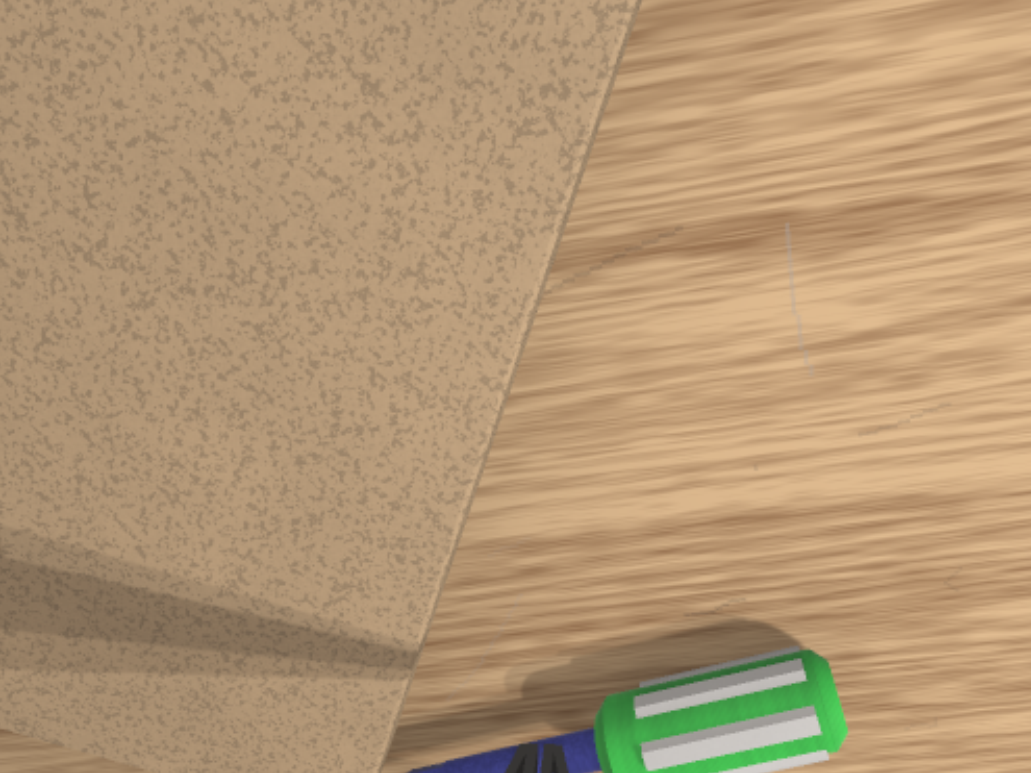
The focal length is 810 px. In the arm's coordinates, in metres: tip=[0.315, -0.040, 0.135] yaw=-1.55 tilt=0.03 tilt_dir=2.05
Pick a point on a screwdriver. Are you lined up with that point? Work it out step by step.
Screwdriver: at (677, 732)
Going straight down, the gripper lands at: (563, 617)
Gap right in the picture: about 0.025 m
Gap up in the picture: about -0.012 m
Picture right, in the arm's axes = (cos(yaw), sin(yaw)) = (cos(-1.55), sin(-1.55)) = (0.021, -1.000)
Picture up, in the arm's axes = (-sin(yaw), cos(yaw)) = (1.000, 0.021)
Move = gap right * picture right + gap up * picture up = 0.025 * (0.021, -1.000) + (-0.012) * (1.000, 0.021) = (-0.011, -0.025) m
New position = tip + move = (0.315, -0.040) + (-0.011, -0.025) = (0.304, -0.065) m
Distance to move = sqrt((-0.011)^2 + (-0.025)^2) = 0.027 m
Lined up (within 0.02 m)? 0.027 >= 0.02, so no
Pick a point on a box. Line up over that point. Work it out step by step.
Box: at (148, 315)
Going straight down, the gripper lands at: (563, 617)
Gap right in the picture: about -0.064 m
Gap up in the picture: about 0.068 m
Picture right, in the arm's axes = (cos(yaw), sin(yaw)) = (cos(-1.55), sin(-1.55)) = (0.021, -1.000)
Picture up, in the arm's axes = (-sin(yaw), cos(yaw)) = (1.000, 0.021)
Move = gap right * picture right + gap up * picture up = -0.064 * (0.021, -1.000) + 0.068 * (1.000, 0.021) = (0.067, 0.065) m
New position = tip + move = (0.315, -0.040) + (0.067, 0.065) = (0.382, 0.025) m
Distance to move = sqrt(0.067^2 + 0.065^2) = 0.093 m
Lined up before the move (within 0.02 m)? 0.093 >= 0.02, so no
